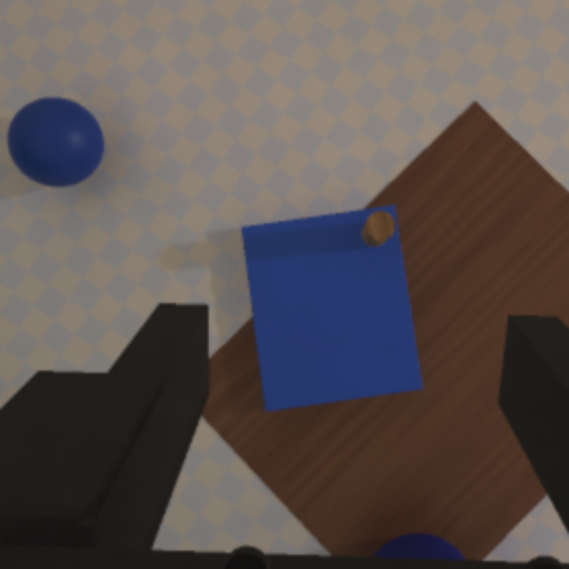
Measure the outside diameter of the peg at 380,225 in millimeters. 17
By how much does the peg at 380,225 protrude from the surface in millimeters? 48
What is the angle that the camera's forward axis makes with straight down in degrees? 4
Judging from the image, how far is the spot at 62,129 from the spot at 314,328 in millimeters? 195
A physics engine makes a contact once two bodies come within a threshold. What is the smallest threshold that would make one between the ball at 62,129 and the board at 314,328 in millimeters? 99
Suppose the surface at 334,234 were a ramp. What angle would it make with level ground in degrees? 0
